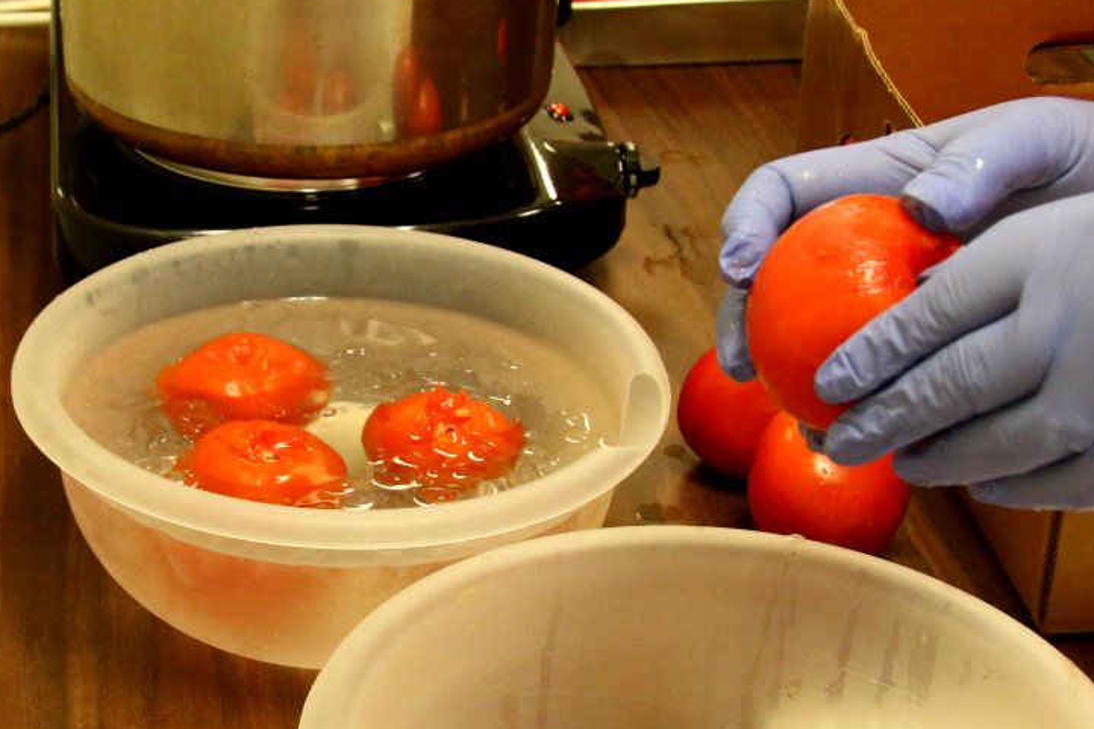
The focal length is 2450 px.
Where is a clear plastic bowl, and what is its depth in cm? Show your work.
Pixel: (297, 547)
Edge pixels: (65, 479), (665, 375)
Span in pixels = √((665 − 65)² + (479 − 375)²) = 609 px
Physical span ≈ 24.5 cm
Depth = focal length × physical span ÷ span in pixels = 2450 × 24.5 ÷ 609 = 98.6 cm
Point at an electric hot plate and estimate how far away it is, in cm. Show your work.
Pixel: (459, 194)
Edge pixels: (55, 199), (655, 181)
Span in pixels = √((655 − 55)² + (199 − 181)²) = 600 px
Physical span ≈ 29.3 cm
Depth = focal length × physical span ÷ span in pixels = 2450 × 29.3 ÷ 600 = 119.6 cm
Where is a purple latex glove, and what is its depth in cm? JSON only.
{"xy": [967, 175], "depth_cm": 94.8}
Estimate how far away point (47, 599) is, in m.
1.03
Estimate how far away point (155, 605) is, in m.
1.00
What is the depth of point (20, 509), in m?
1.07
